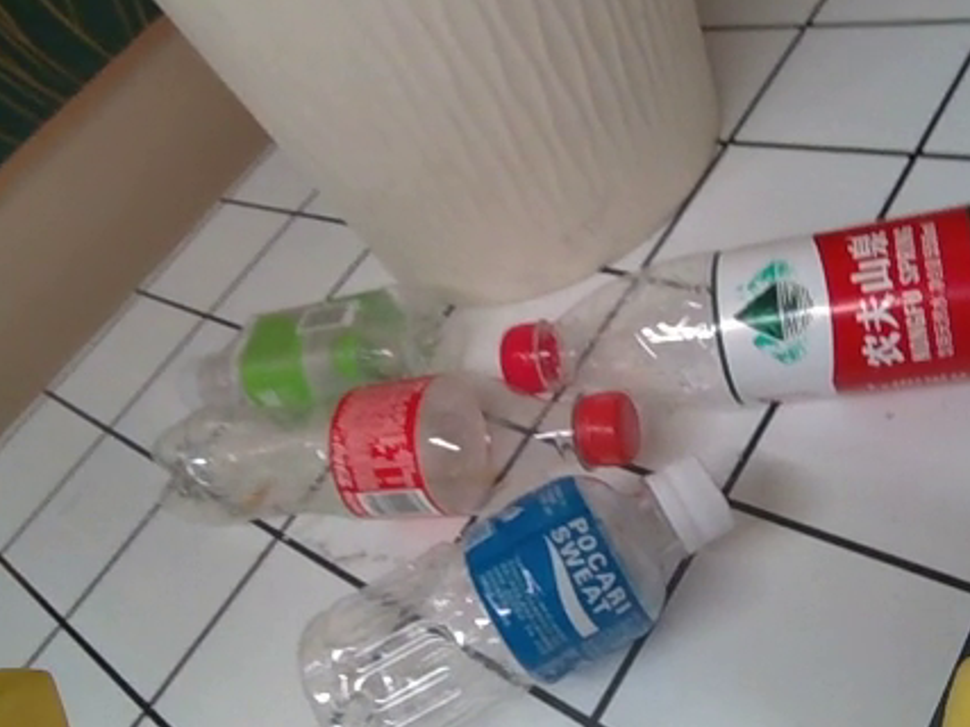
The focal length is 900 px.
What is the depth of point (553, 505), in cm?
30.9
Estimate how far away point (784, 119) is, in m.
0.477
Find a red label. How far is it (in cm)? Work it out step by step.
Position in the image: (905, 276)
Endpoints: (892, 222), (916, 381)
Size in the image = √((916 - 892)² + (381 - 222)²) = 161 px
True size ≈ 5.7 cm
Distance from the camera = focal length · true size / size in the image = 900 · 5.7 / 161 = 31.9 cm
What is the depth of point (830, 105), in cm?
46.7
